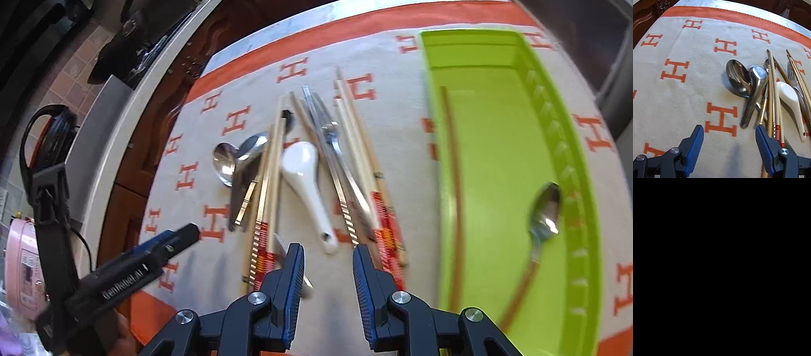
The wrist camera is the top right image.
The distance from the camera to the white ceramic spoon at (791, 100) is 18.2 centimetres.
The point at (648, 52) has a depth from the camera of 21.2 centimetres.
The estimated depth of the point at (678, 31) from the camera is 25.0 centimetres.
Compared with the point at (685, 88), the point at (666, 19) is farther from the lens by 9.0 centimetres.
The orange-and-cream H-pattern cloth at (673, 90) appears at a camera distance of 18.1 centimetres.
